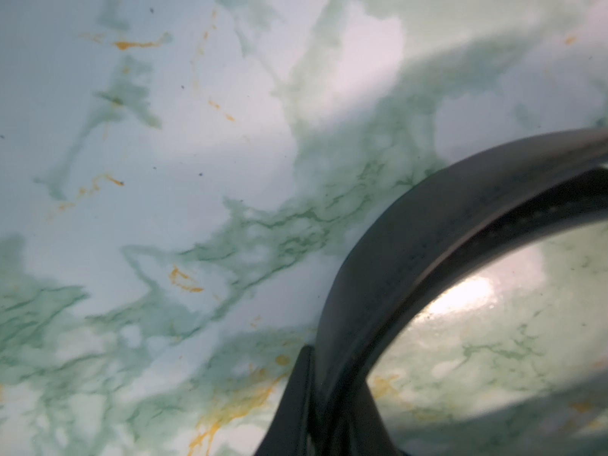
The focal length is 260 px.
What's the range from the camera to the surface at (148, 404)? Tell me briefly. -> 0.103 m from the camera.
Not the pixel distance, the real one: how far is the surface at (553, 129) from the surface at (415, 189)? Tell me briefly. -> Straight line: 0.050 m.
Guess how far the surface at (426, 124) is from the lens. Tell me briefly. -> Its depth is about 0.079 m.
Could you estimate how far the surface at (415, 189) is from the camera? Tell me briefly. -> Roughly 0.081 m.
